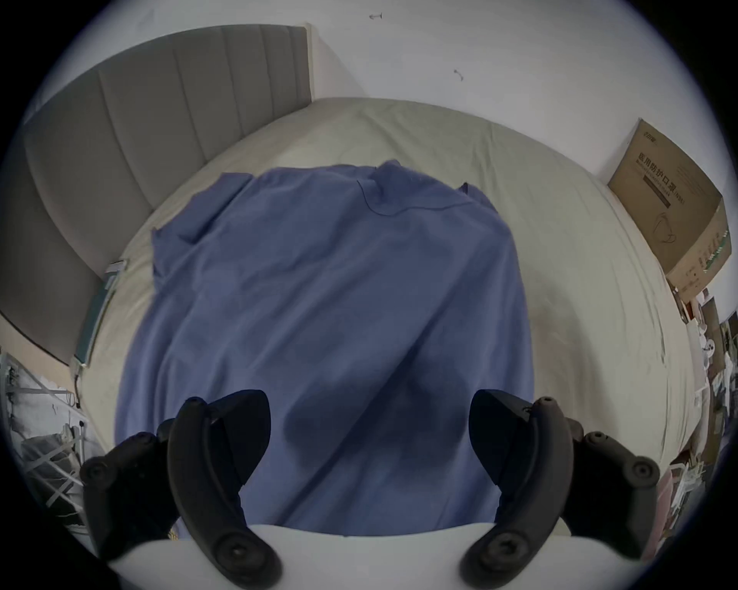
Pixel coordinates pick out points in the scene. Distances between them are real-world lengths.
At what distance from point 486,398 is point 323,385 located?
0.294 ft

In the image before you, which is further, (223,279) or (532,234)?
(532,234)

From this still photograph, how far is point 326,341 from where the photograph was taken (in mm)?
140

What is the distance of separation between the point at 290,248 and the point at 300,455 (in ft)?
0.53

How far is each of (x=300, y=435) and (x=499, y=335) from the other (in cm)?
15.1

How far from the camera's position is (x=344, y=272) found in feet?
0.55

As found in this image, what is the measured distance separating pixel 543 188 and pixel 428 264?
1.222 ft

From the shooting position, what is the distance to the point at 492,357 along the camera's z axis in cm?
13.4

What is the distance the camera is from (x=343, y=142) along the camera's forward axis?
1.069ft

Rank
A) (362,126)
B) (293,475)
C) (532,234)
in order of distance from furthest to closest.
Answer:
(362,126), (532,234), (293,475)

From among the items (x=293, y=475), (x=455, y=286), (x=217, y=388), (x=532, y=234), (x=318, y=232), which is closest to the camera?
(x=293, y=475)

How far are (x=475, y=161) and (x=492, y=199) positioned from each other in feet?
0.43

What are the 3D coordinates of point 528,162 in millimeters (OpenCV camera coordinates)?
(395, -333, 381)

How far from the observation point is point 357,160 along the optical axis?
28.5 cm

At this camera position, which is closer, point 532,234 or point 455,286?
point 455,286

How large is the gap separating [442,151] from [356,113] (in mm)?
317

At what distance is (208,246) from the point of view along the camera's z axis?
19.0cm

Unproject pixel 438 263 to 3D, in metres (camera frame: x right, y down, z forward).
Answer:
(0.057, -0.027, 0.173)

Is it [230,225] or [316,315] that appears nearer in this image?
[316,315]

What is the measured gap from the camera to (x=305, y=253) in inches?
7.14

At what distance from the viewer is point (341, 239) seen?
0.19 metres

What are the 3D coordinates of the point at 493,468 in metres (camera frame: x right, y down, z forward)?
(0.050, 0.070, 0.061)

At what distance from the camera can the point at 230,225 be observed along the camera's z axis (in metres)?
0.20
